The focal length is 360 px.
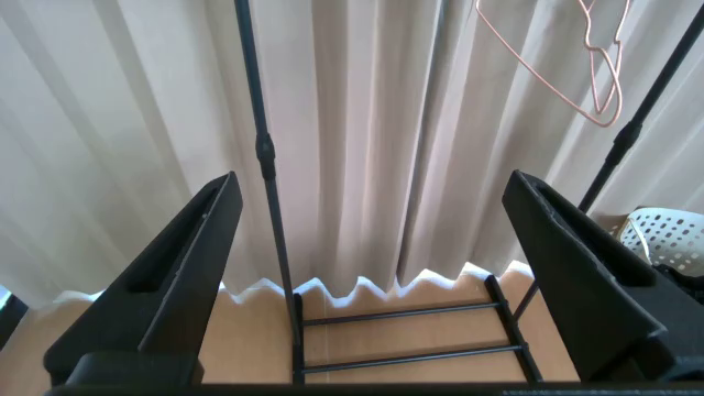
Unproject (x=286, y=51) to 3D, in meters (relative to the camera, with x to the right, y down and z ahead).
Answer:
(-0.131, -0.319, 0.787)

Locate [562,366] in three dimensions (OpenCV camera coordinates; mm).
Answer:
(731, 572, 1211)

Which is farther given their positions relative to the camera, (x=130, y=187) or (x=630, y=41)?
(x=130, y=187)

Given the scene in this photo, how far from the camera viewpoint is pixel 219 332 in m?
1.328

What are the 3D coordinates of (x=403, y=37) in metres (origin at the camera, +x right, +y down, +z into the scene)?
(0.120, -0.342, 0.771)

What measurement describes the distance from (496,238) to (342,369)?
71.3 centimetres

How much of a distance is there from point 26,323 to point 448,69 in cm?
171.8

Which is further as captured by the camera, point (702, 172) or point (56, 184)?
point (702, 172)

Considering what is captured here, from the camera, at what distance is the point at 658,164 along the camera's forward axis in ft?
3.619

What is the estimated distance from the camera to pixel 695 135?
3.353 feet

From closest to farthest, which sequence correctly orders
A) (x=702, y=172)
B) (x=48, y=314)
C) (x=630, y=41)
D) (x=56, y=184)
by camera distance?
(x=630, y=41)
(x=56, y=184)
(x=702, y=172)
(x=48, y=314)

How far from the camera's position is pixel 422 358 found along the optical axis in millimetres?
1228

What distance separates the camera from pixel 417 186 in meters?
1.023

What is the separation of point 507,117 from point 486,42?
0.692 feet

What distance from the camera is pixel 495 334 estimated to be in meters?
1.293

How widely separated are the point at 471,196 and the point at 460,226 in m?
0.142

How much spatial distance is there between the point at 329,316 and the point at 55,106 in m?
1.043

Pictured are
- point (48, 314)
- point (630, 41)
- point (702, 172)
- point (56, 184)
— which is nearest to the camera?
point (630, 41)

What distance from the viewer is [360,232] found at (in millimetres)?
1239

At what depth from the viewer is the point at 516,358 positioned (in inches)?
48.49

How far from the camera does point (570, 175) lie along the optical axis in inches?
45.48

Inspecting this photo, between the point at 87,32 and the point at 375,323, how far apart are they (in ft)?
3.890
